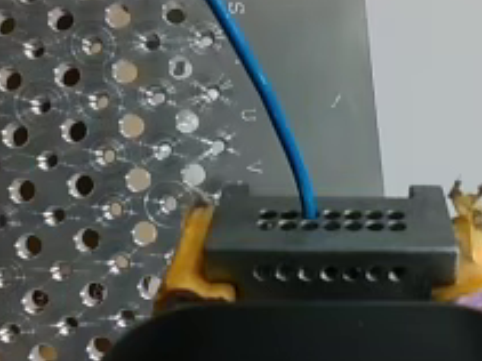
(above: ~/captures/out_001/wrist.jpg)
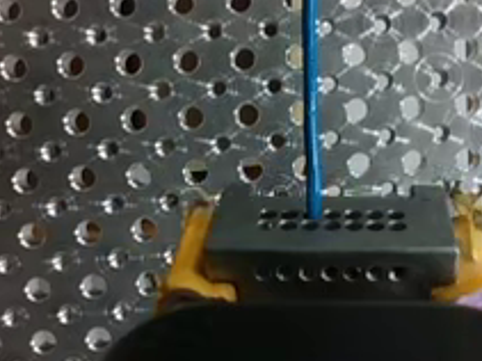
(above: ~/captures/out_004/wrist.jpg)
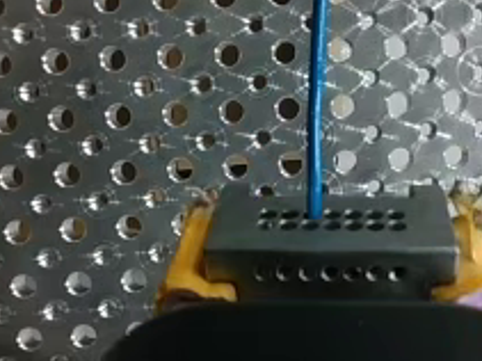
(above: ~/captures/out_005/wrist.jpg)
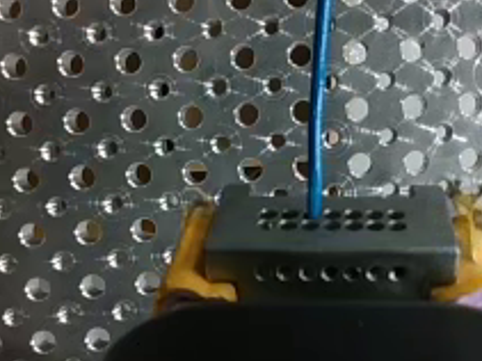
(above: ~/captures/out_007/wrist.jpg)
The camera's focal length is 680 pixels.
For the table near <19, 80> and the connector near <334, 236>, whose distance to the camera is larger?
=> the table
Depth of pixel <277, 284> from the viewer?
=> 116 mm
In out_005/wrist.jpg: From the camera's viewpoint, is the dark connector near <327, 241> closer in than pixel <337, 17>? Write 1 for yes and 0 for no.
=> 1
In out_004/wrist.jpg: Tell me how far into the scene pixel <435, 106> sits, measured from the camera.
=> 243 mm
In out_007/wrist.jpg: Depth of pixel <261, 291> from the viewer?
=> 117 mm
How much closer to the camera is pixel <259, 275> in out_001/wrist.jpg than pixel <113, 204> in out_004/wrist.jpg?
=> 142 mm
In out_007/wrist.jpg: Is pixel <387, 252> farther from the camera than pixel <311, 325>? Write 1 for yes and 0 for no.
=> 1
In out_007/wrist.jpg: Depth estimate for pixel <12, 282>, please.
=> 263 mm
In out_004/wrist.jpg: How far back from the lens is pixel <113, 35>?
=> 250 mm
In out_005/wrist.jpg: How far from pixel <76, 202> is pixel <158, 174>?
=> 31 mm
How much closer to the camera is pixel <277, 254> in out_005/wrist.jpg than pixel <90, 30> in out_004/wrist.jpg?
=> 137 mm
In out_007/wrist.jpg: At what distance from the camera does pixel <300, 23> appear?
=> 240 mm
